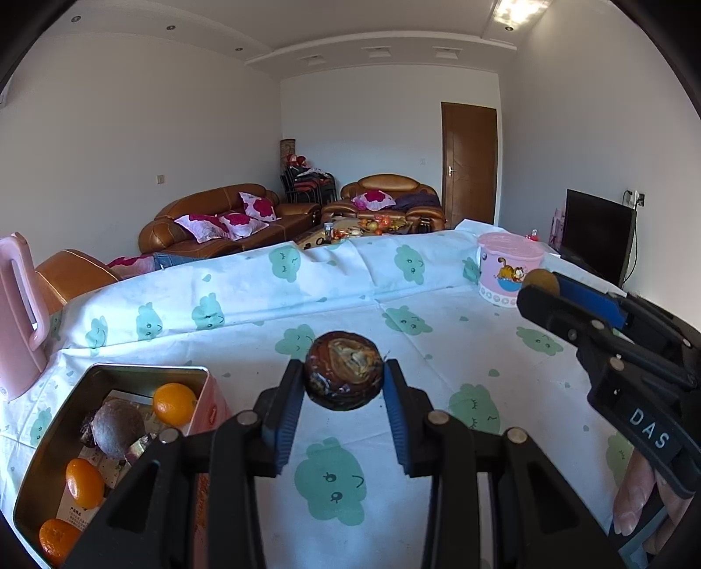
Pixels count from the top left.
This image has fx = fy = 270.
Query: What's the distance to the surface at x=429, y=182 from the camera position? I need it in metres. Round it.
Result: About 3.64 metres from the camera.
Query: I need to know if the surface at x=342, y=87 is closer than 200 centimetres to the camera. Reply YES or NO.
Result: NO.
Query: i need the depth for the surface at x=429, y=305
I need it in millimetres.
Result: Somewhere near 338 millimetres.
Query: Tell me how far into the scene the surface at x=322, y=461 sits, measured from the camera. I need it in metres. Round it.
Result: It's roughly 0.16 metres from the lens.
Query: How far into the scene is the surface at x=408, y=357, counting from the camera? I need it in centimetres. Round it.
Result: Somewhere near 25 centimetres.
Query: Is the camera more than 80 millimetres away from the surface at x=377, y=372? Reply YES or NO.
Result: YES.
